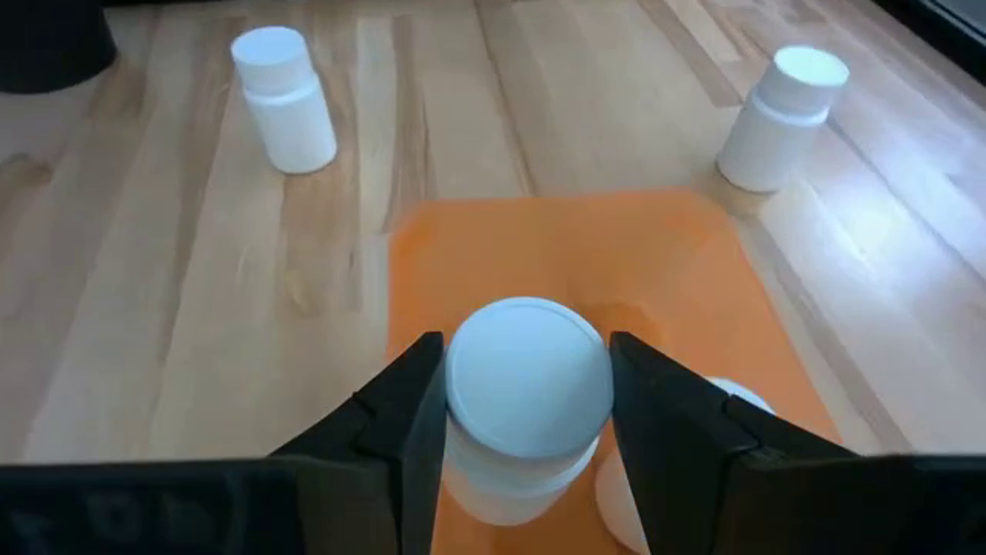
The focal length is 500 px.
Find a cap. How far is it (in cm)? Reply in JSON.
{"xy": [529, 378], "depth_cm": 9.9}
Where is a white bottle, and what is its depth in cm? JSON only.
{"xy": [282, 85], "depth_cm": 25.0}
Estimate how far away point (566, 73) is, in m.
0.361
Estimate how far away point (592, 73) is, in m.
0.361
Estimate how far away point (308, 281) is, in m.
0.248
